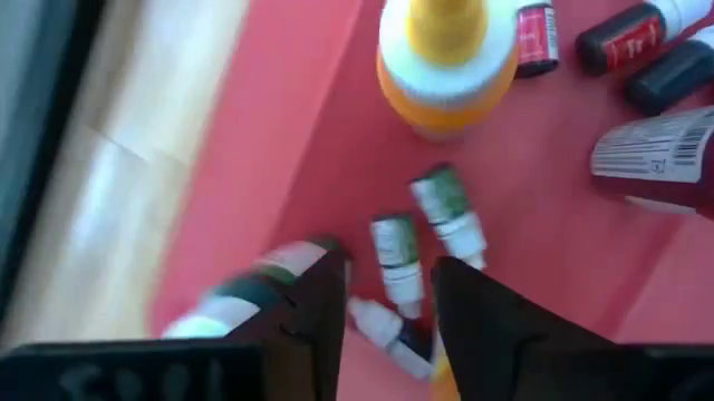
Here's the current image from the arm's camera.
(1) Guess how far point (242, 230) is from the lens.
Solution: 19.2 centimeters
(2) Tell me the depth offset from point (355, 21) to point (131, 75).
Solution: 2.7 centimeters
(3) Which object has the greater depth, point (220, 332) or point (136, 236)?
Solution: Point (136, 236)
(4) Could you estimate how far point (510, 101) is from the camera?
Solution: 16.0 centimeters
(5) How far off is point (309, 373) from whoever took this picture?
Solution: 5.4 centimeters
(6) Kindly provide the distance between point (136, 236) and point (220, 332).
Solution: 14.8 centimeters
(7) For the log: distance between point (309, 373) and point (355, 21)?
Solution: 16.1 centimeters
(8) how far away is point (242, 230) from point (510, 101)
Solution: 14.6 centimeters
